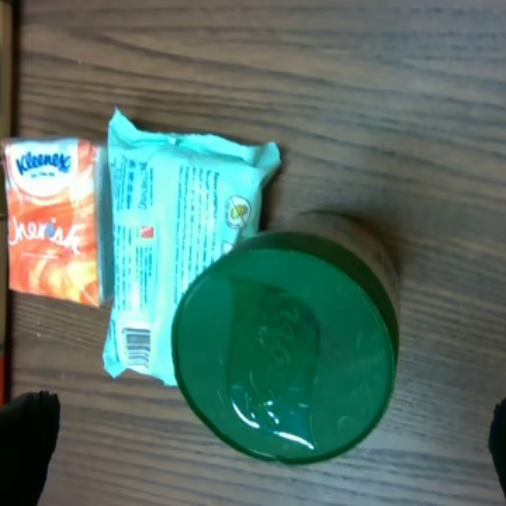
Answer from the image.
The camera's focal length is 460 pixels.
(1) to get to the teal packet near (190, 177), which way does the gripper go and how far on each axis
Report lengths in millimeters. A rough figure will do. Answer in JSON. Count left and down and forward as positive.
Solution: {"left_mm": 35, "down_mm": -22, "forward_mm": 106}
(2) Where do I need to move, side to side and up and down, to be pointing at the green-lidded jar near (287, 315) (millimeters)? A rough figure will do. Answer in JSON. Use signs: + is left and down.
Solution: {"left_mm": -3, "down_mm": -3}
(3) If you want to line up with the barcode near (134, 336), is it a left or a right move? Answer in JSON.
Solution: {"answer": "left"}
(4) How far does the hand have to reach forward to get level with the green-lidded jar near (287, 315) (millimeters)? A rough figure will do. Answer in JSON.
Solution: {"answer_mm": 35}
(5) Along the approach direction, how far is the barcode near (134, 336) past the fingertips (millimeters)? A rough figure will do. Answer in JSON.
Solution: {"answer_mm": 104}
